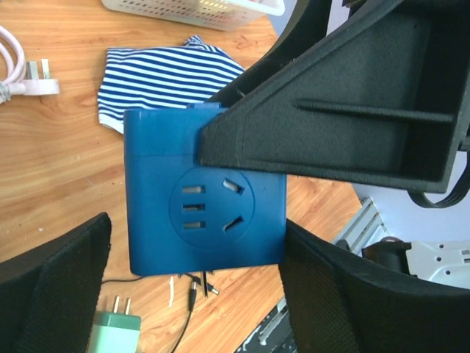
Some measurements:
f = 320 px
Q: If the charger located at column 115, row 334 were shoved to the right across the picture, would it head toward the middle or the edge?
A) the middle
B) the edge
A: A)
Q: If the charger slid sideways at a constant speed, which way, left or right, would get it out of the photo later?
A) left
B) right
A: B)
